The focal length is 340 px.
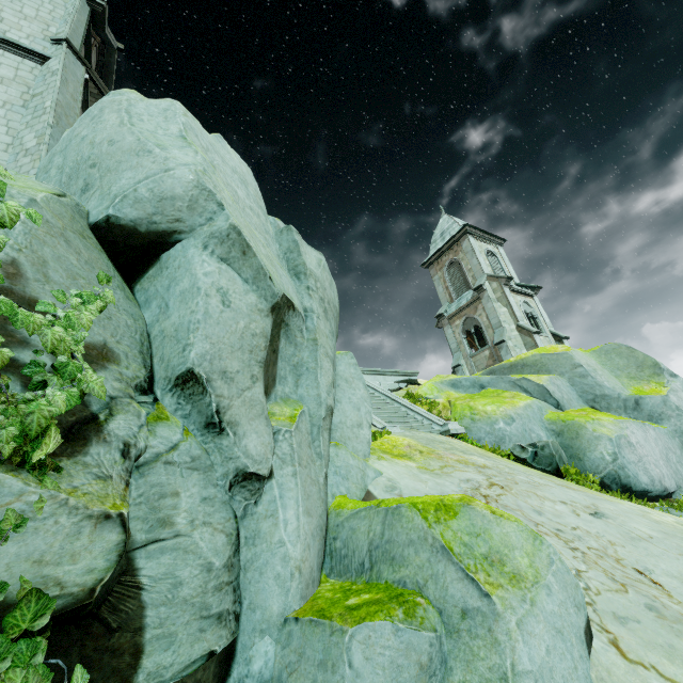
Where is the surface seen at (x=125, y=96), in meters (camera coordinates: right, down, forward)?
(-3.02, -3.43, 4.78)

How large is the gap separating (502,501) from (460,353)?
23286mm

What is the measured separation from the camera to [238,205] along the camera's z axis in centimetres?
514

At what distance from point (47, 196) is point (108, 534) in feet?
9.63

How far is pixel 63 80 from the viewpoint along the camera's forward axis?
1083cm

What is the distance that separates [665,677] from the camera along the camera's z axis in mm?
2975

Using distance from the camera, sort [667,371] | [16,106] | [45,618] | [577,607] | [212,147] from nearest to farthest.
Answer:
[45,618]
[577,607]
[212,147]
[16,106]
[667,371]

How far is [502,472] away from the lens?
6.99m

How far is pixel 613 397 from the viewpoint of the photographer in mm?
14727

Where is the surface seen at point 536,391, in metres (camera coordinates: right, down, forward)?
(8.43, 2.15, 14.78)

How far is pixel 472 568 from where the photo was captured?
10.8 ft

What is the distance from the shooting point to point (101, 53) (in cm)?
1964

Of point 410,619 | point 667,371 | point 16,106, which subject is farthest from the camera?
point 667,371

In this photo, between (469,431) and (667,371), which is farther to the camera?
(667,371)

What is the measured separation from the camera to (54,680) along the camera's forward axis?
88.4 inches

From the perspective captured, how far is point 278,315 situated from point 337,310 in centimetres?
257

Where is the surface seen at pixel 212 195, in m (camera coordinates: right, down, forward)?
(-1.51, -1.71, 4.01)

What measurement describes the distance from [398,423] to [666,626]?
793 cm

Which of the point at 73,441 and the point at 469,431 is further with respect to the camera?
the point at 469,431

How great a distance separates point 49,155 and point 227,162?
2.38m

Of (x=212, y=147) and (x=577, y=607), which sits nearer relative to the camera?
(x=577, y=607)

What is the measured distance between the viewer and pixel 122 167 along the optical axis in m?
4.00

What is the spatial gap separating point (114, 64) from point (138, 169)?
940 inches
